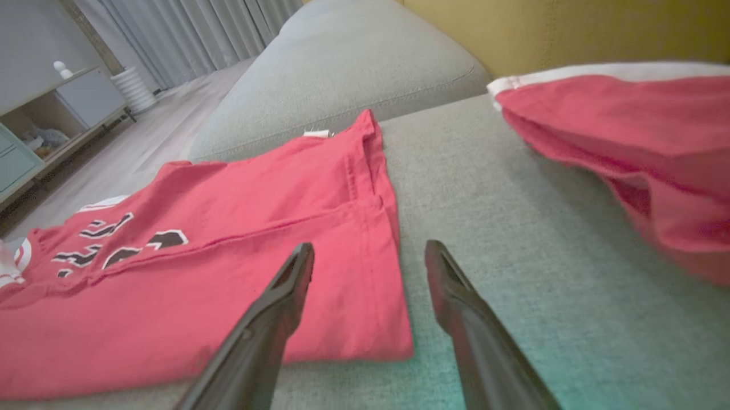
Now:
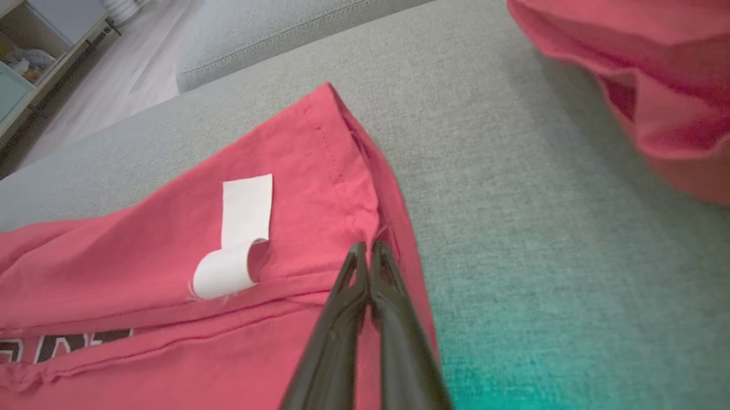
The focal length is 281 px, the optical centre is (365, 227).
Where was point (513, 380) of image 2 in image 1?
out of view
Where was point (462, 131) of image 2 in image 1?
[474, 220]
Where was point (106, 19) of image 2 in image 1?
[124, 108]
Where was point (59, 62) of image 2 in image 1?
[72, 142]
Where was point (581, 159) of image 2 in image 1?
[592, 247]
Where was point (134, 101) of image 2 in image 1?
[139, 180]
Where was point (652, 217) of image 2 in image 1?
[674, 303]
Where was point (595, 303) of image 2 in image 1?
[640, 397]
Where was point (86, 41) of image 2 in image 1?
[102, 125]
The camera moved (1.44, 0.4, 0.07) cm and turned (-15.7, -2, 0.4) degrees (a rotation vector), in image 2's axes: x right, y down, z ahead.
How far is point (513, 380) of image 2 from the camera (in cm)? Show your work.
In image 1: out of view, so can't triangulate
Estimated depth ≈ 8.9 cm
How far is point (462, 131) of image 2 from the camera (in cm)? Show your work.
In image 1: (474, 220)
Lens distortion: small
With the camera's turn undone = (474, 220) rotated by (15.7, 2, -0.4) degrees = (491, 139)
Shift in x = 491 - 462 = 29 px
Pixels from centre = 491 - 365 = 126 px
Depth = (focal length × move right - pixels from centre × move ahead) / shift = (281 × 1.44 - 126 × 0.07) / 29 = (404.64 - 8.82) / 29 = 395.82 / 29 = 13.6 cm
